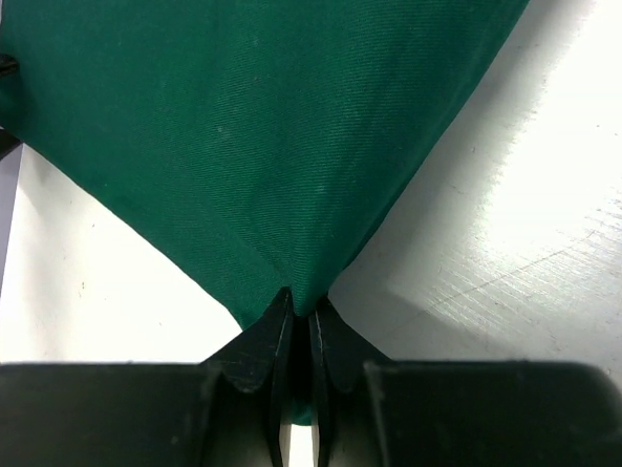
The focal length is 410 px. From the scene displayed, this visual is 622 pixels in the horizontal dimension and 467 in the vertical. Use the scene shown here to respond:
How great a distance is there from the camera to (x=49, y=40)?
27.0cm

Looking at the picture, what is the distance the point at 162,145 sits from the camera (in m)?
0.194

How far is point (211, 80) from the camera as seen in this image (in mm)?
166

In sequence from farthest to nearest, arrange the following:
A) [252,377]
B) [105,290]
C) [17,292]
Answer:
[17,292], [105,290], [252,377]

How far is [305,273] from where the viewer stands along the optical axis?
135 mm

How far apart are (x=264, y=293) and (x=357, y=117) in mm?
75

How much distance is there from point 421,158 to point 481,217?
0.027m

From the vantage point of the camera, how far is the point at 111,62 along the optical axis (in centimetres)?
22.1

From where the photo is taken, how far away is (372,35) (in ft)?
0.378

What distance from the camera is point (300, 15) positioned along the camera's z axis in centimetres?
13.3

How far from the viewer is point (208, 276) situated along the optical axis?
185mm

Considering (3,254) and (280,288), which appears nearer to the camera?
(280,288)

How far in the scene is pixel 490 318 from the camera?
0.431 ft

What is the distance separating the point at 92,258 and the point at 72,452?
326 millimetres

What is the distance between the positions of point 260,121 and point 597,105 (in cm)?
10.2

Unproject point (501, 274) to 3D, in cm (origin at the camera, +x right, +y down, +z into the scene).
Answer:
(6.0, 1.3, 12.9)

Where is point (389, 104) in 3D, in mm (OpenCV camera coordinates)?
(23, -37, 119)

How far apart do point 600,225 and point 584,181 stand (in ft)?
0.042

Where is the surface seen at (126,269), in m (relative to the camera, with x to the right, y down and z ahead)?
(-0.128, 0.025, 0.282)

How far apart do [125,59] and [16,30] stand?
169 mm

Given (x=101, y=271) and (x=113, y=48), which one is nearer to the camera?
(x=113, y=48)

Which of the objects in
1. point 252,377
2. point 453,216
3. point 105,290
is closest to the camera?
point 252,377
